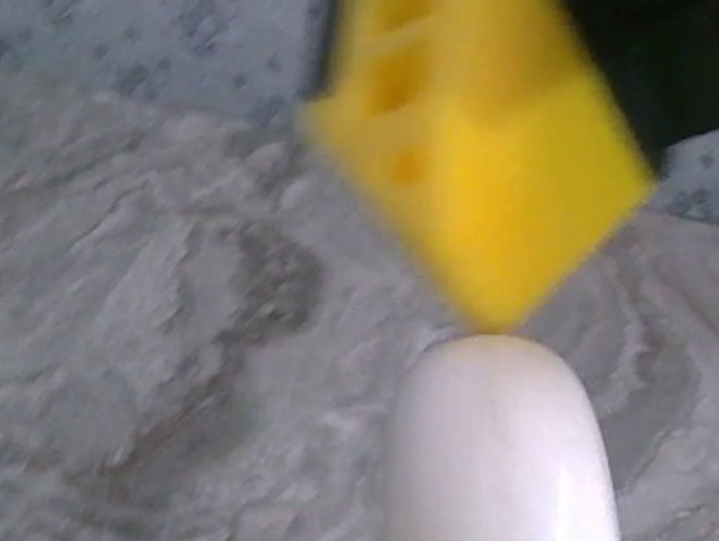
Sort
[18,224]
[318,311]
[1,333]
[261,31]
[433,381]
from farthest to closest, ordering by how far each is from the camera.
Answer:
[261,31], [18,224], [318,311], [1,333], [433,381]

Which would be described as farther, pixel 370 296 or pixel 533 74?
pixel 370 296

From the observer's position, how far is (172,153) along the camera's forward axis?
0.595 meters

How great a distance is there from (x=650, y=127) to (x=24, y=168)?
487 mm

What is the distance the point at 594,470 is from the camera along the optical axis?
0.221 ft

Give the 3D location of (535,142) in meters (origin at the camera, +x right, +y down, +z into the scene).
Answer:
(0.023, -0.016, 0.110)

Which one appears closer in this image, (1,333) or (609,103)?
(609,103)

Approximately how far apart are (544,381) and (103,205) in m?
0.491

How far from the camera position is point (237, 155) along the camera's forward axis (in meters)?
0.601

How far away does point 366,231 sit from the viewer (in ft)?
1.747

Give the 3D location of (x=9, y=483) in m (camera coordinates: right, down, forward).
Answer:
(-0.135, 0.084, 0.349)

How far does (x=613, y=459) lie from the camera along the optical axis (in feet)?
1.241

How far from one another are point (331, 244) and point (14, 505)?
236 millimetres

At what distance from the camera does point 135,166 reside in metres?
0.576

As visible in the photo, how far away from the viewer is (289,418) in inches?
15.32

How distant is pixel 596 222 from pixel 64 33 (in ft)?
2.327

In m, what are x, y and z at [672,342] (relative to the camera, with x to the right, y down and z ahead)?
(0.176, 0.039, 0.460)

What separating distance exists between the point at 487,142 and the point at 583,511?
5.0cm

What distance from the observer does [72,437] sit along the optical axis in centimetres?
37.1

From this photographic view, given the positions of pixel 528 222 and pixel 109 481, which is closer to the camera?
pixel 528 222

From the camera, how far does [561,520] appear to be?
0.207ft

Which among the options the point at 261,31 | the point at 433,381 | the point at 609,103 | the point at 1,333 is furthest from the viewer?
the point at 261,31
